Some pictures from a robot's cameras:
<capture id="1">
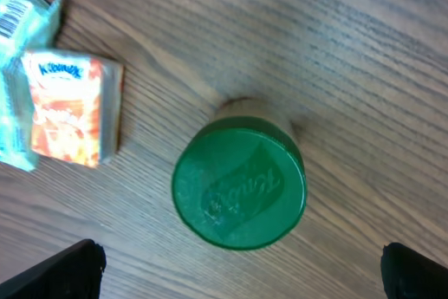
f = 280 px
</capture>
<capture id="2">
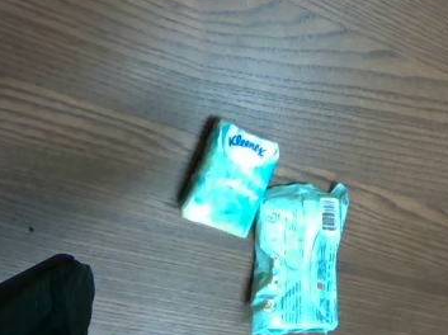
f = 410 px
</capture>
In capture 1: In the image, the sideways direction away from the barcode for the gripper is right.
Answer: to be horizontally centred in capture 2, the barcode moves left.
